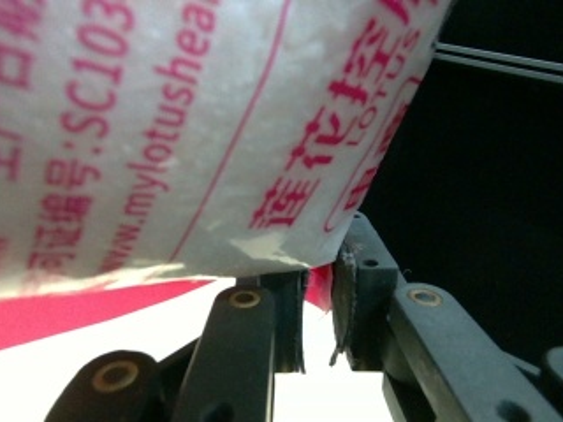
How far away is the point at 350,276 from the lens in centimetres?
8.0

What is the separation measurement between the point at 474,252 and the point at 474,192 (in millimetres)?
47

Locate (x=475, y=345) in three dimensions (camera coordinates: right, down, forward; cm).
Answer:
(3.0, 2.1, 5.9)

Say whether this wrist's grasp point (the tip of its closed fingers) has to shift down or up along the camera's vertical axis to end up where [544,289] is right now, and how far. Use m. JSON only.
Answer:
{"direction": "down", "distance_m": 0.050}

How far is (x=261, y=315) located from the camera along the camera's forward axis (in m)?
0.07

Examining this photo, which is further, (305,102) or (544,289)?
(544,289)

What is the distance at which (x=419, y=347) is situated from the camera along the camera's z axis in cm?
6.1

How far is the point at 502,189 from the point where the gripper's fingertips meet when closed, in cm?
22.9

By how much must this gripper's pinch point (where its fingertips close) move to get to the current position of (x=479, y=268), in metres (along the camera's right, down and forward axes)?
(0.146, 0.037, 0.185)

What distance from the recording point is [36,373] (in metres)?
0.17

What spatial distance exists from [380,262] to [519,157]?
250 millimetres

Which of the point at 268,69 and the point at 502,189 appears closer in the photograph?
the point at 268,69

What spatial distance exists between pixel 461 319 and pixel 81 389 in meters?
0.06

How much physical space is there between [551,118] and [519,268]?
0.357 ft

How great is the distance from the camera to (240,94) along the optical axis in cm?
4.8

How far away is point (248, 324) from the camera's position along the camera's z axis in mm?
64

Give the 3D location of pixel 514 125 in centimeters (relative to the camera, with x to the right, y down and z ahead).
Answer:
(16.7, -6.1, 27.2)

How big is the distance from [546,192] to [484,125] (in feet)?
0.21

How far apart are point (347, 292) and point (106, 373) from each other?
4.8cm

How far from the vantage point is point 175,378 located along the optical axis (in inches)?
2.50

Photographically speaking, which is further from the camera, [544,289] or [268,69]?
[544,289]

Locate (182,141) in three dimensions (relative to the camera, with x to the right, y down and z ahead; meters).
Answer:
(-0.012, -0.009, 0.047)

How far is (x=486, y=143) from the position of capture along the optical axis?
11.12 inches

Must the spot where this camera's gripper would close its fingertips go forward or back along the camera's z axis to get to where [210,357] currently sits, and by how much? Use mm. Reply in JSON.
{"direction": "back", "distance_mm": 57}

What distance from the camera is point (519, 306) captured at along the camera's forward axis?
0.29 meters
